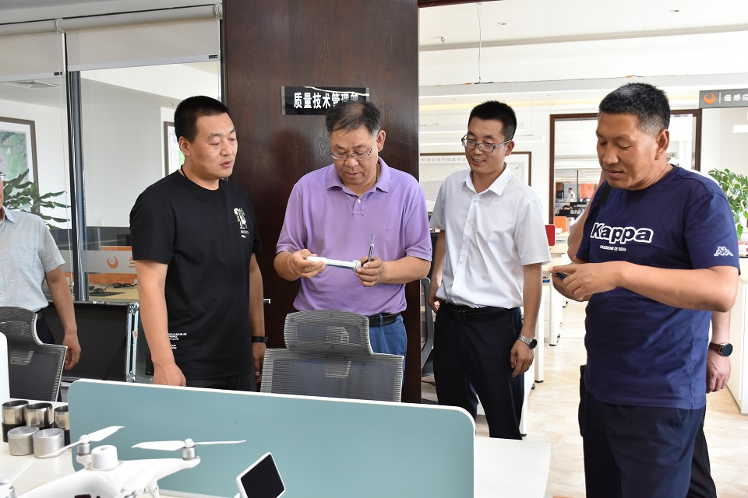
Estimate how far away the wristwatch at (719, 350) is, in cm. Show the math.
Edges: (708, 348), (732, 350)
Real size ≈ 8.6 cm
Size in the image = √((732 − 708)² + (350 − 348)²) = 24 px
Focal length ≈ 710 px
Distance = focal length × real size / size in the image = 710 × 8.6 / 24 = 254.4 cm
